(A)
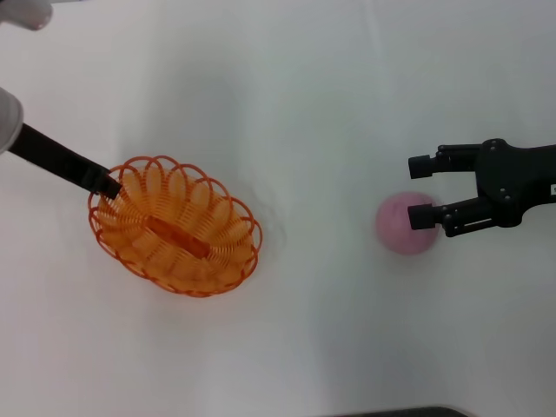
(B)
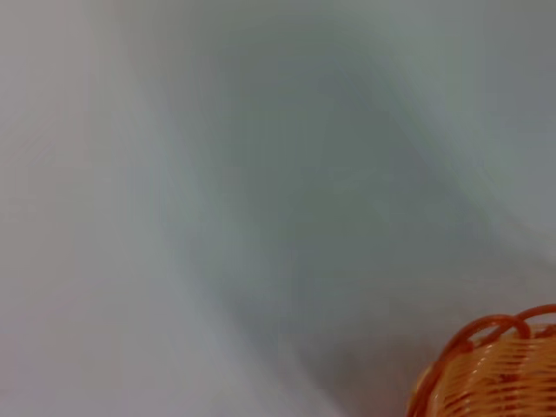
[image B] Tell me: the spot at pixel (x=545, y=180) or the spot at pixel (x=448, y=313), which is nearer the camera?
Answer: The spot at pixel (x=448, y=313).
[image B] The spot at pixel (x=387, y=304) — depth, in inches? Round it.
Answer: The camera is 10 inches from the spot at pixel (x=387, y=304).
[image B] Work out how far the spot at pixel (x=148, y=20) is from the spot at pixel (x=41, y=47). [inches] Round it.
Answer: Straight line: 2 inches.
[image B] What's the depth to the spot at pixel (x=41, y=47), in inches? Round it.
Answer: Maybe 10 inches.
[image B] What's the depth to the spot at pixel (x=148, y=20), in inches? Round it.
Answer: 10 inches.
